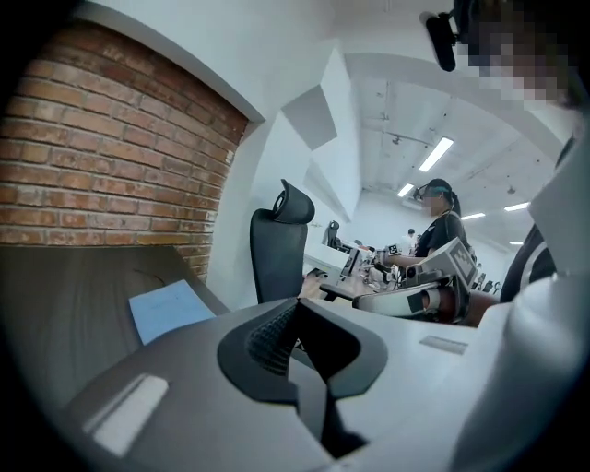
1. Depth reading at point x=397, y=307?
A. 22 cm
B. 12 cm
B.
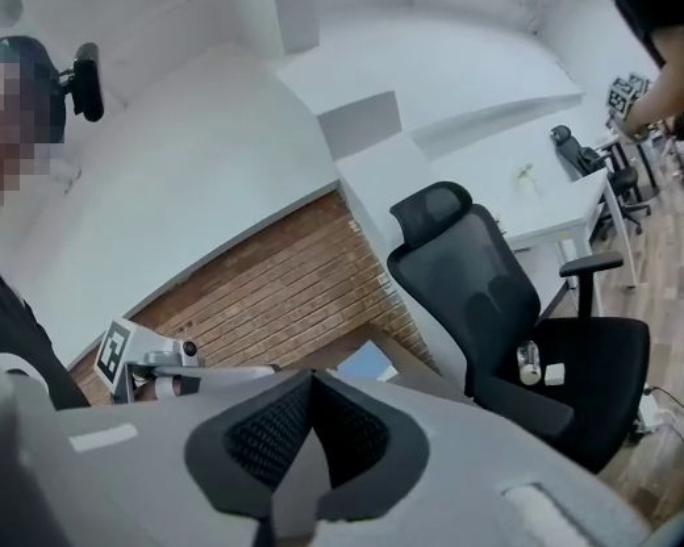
2. Depth reading at point x=472, y=362?
A. 101 cm
B. 16 cm
C. 30 cm
D. 55 cm
D.
